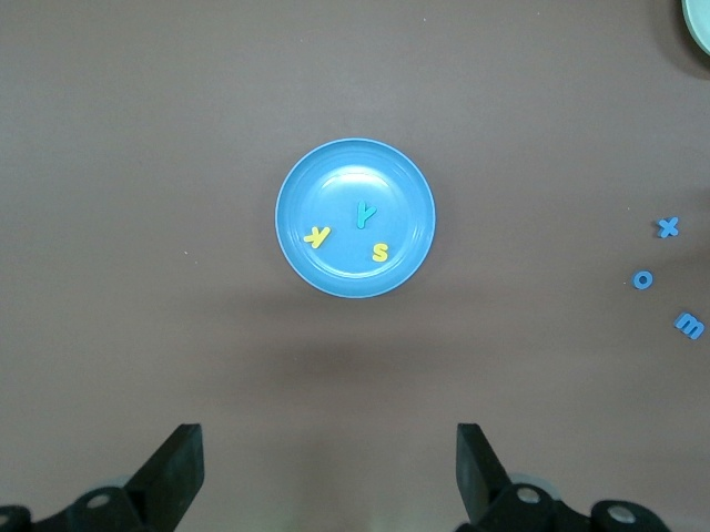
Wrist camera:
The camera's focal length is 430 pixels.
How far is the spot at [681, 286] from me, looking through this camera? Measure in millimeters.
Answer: About 581 mm.
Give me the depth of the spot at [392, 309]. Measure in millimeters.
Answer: About 581 mm.
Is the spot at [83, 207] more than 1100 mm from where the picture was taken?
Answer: No.
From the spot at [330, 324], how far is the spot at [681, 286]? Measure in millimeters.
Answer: About 482 mm.
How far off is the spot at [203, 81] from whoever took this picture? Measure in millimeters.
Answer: About 526 mm.
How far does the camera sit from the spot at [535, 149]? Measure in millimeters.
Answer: About 545 mm.
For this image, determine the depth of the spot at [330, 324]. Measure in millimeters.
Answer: About 583 mm.
